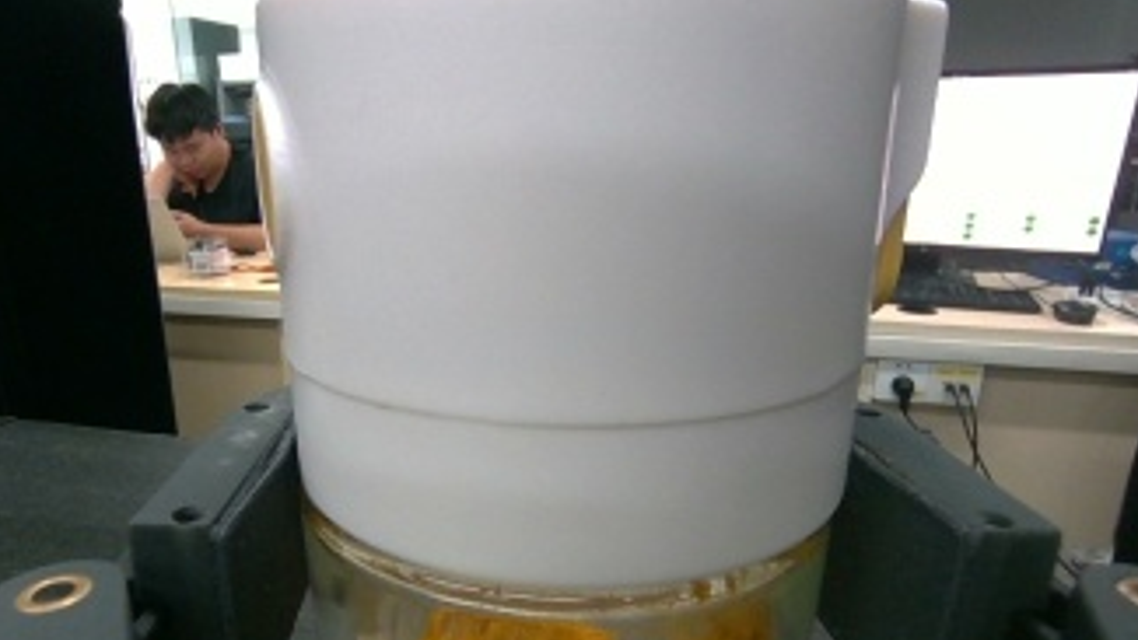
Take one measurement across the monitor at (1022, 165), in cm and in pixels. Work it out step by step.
Real span ≈ 34.9 cm
Endpoints: (1018, 251), (1028, 73)
Apparent span = √((1028 - 1018)² + (251 - 73)²) = 178 px
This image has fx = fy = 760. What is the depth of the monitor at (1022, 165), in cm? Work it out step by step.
Depth = focal length × real span / apparent span = 760 × 34.9 / 178 = 149.0 cm
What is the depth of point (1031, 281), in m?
1.584
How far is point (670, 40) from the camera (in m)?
0.050
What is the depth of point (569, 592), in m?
0.063
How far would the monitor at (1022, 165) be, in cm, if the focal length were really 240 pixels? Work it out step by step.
Depth = focal length × real span / apparent span = 240 × 34.9 / 178 = 47.1 cm
